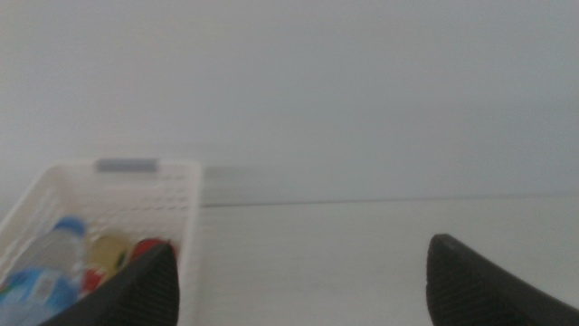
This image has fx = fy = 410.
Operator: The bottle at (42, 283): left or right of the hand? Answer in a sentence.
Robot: Measured against the claw, the bottle at (42, 283) lies left.
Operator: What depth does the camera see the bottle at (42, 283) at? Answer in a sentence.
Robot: In camera coordinates, the bottle at (42, 283) has a depth of 37.6 cm.
